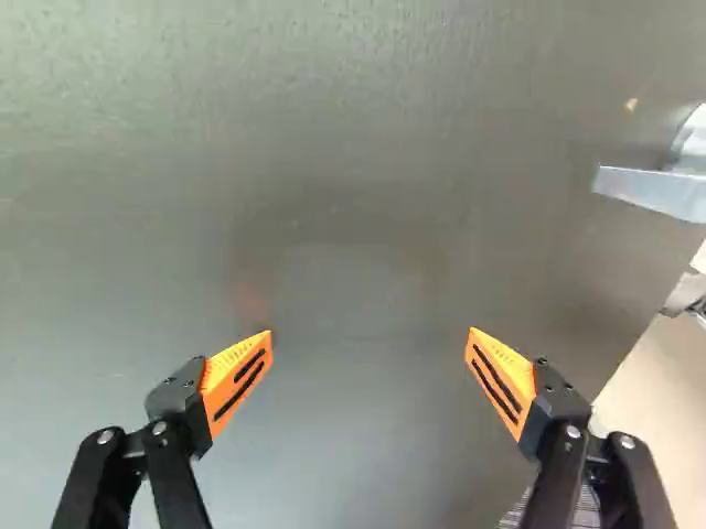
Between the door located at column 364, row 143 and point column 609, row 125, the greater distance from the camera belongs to point column 609, row 125.
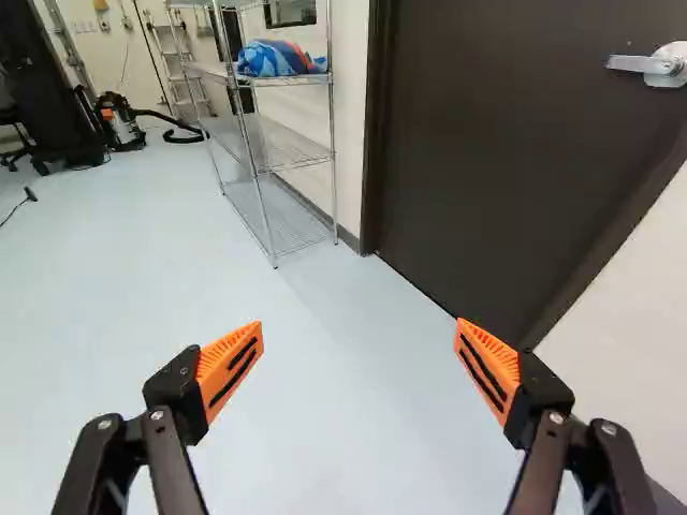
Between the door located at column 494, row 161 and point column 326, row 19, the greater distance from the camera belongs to point column 326, row 19.
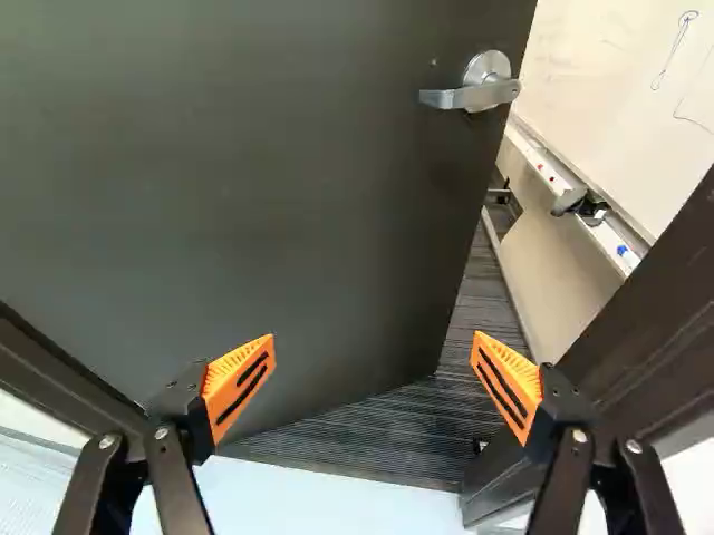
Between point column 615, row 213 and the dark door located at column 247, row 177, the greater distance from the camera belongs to point column 615, row 213.
